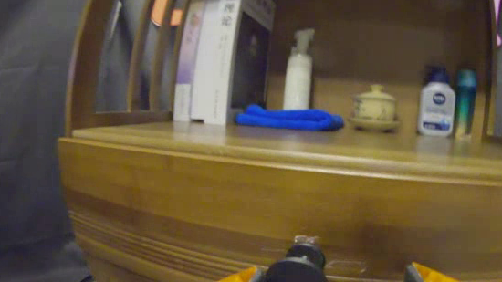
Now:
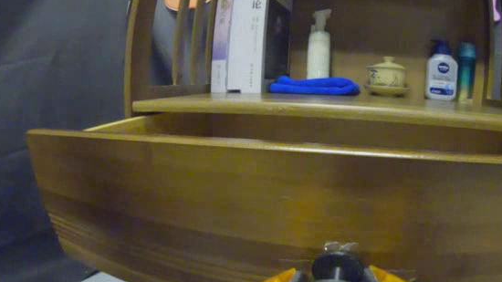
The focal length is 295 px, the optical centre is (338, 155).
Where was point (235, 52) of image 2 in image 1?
[200, 76]
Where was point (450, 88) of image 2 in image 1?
[446, 123]
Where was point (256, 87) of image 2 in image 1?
[220, 117]
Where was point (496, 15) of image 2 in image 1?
[498, 38]
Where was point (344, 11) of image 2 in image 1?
[329, 31]
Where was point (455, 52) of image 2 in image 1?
[453, 80]
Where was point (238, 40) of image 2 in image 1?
[205, 62]
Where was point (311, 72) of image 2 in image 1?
[288, 101]
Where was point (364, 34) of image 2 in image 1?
[351, 58]
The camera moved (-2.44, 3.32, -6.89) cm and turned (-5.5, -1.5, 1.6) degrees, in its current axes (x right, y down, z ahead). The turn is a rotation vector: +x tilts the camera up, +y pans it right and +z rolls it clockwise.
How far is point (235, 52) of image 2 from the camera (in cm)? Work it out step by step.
Match in image 1: (200, 76)
Lens distortion: too large to triangulate
Depth by eye ≈ 44.2 cm
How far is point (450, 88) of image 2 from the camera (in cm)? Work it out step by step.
Match in image 1: (446, 123)
Lens distortion: too large to triangulate
Depth by eye ≈ 54.2 cm
